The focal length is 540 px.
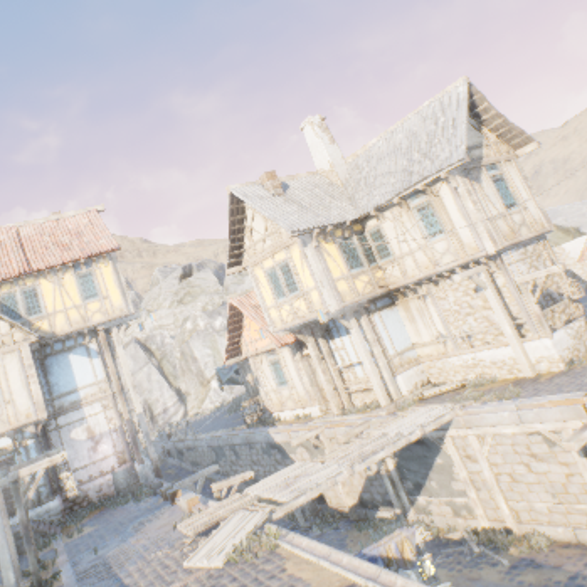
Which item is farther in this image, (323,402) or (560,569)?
(323,402)

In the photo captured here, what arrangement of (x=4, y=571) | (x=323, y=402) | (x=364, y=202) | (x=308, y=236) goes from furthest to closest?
(x=323, y=402)
(x=364, y=202)
(x=308, y=236)
(x=4, y=571)

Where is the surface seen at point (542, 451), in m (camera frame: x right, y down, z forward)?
(6.18, 3.87, 15.84)

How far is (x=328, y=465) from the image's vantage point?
615 inches

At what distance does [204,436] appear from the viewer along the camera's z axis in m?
30.2

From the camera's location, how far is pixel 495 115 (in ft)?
66.9

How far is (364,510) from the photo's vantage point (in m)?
21.6

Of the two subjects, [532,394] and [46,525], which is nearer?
[532,394]

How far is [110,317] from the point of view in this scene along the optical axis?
2330 cm

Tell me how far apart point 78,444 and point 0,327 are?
5.85 metres

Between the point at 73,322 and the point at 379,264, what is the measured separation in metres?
13.1

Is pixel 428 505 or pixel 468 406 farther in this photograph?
pixel 428 505

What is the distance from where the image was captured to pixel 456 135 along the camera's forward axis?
61.3 ft

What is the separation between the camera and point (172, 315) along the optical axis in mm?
61986

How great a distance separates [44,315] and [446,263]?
16.1 metres

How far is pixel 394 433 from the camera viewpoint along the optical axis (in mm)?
16806

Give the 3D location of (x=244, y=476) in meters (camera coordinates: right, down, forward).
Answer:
(-1.82, 6.07, 19.32)

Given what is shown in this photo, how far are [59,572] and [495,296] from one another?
15352mm

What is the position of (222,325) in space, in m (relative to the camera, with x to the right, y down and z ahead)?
(-7.88, 3.17, 58.36)

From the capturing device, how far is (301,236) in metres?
20.3

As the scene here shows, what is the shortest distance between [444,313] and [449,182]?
5.05 meters

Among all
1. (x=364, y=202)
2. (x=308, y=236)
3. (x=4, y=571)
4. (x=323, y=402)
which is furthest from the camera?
(x=323, y=402)

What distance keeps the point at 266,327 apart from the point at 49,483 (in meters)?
10.9
